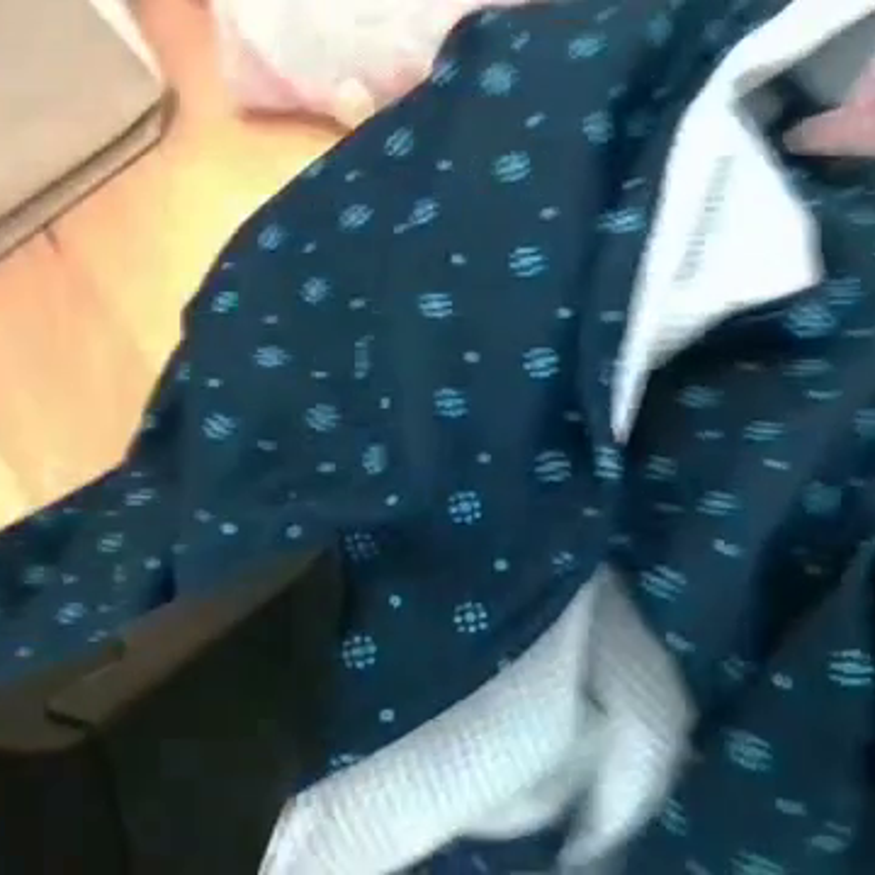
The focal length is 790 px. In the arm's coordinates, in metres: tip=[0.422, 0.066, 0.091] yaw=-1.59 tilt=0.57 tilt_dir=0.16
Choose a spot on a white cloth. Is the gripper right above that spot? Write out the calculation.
White cloth: pixel (557, 744)
Where the gripper would land: (616, 575)
Error right in the picture ≈ -0.009 m
Error up in the picture ≈ -0.022 m
Picture right, in the arm's axes = (cos(yaw), sin(yaw)) = (cos(-1.59), sin(-1.59)) = (-0.019, -1.000)
Picture up, in the arm's axes = (-sin(yaw), cos(yaw)) = (1.000, -0.019)
Move = error right × picture right + error up × picture up = -0.009 × (-0.019, -1.000) + (-0.022) × (1.000, -0.019) = (-0.022, 0.009) m
New position = tip + move = (0.422, 0.066) + (-0.022, 0.009) = (0.400, 0.075) m
Distance to move = √((-0.022)² + 0.009²) = 0.024 m
Lined up (within 0.02 m)? 0.024 ≥ 0.02, so no
